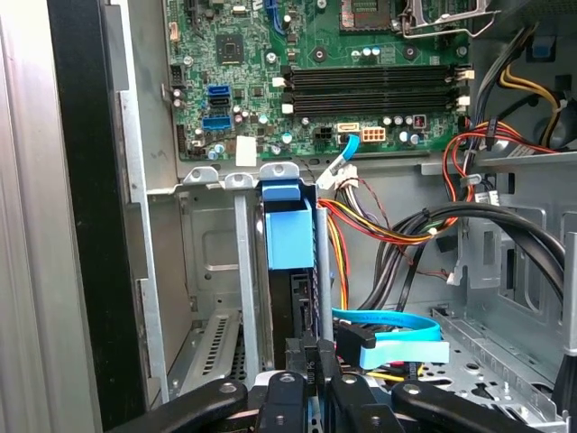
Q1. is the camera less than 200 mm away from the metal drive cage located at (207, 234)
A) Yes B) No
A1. B

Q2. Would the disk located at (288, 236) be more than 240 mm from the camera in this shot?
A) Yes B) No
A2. B

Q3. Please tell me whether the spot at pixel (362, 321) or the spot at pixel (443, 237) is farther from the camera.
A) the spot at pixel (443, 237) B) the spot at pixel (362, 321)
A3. A

